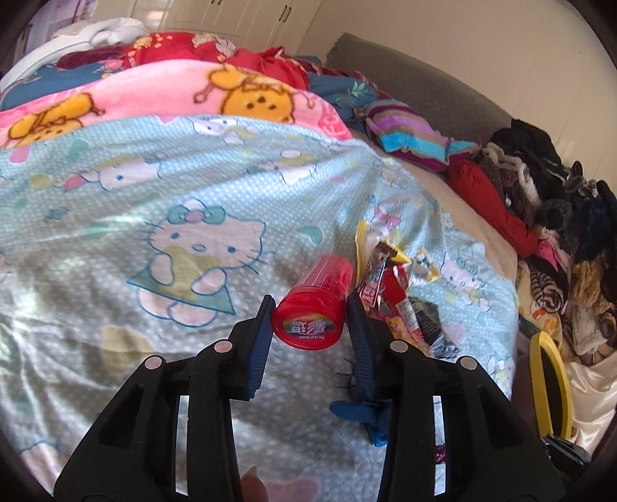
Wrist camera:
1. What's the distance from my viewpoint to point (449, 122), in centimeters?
119.9 centimeters or so.
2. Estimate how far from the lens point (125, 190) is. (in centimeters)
I'd estimate 16.7 centimeters.
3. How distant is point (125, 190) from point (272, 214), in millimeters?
The distance is about 148 millimeters.
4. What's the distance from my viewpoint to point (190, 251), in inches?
I'd estimate 6.3 inches.
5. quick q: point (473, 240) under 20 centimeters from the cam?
No.
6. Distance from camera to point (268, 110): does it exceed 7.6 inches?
Yes.
